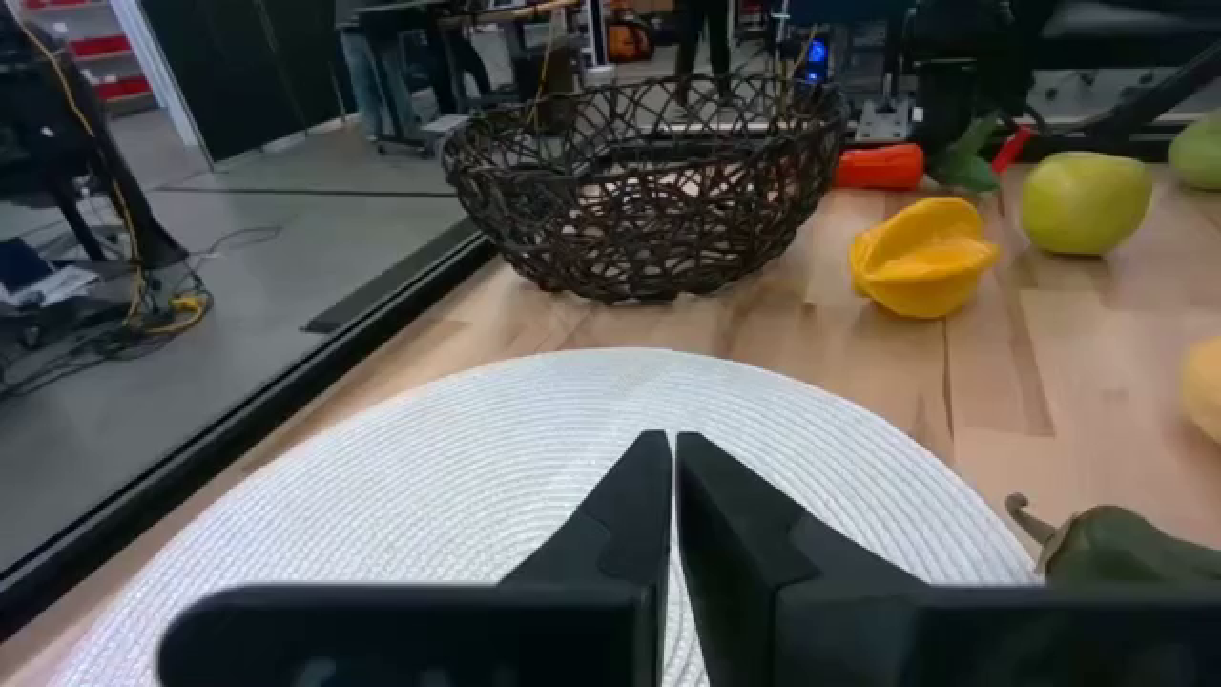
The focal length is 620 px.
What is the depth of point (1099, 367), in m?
0.345
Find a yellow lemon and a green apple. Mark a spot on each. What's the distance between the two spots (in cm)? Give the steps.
Yellow lemon: at (922, 256), depth ≈ 38.6 cm
Green apple: at (1088, 191), depth ≈ 42.1 cm
Gap across the image ≈ 14.2 cm
Depth gap = 42.1 − 38.6 = 3.5 cm
Straight-line distance = √(gap across the image² + depth gap²) = √(14.2² + 3.5²) = 14.6 cm
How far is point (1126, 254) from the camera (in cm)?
44.4
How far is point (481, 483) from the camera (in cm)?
31.6
